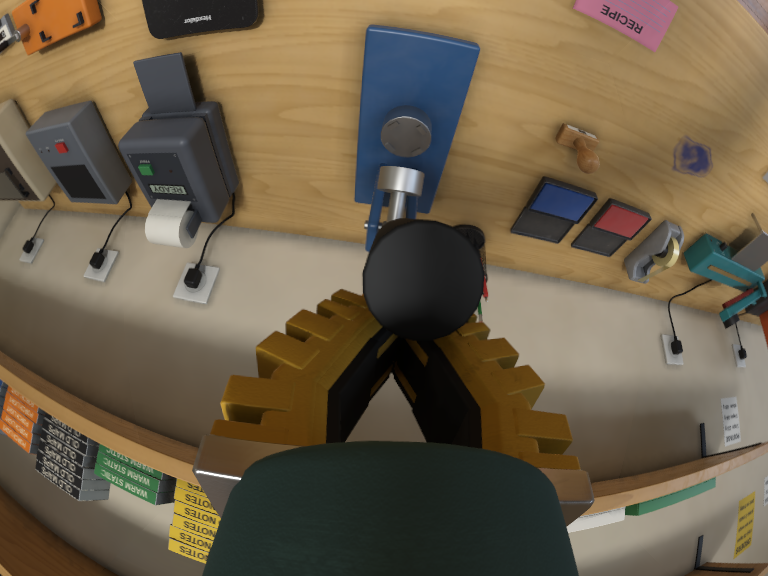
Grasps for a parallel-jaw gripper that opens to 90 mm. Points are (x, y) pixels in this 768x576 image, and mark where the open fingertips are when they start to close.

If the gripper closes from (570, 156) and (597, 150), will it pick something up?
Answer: Yes

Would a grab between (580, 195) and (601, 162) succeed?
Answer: No

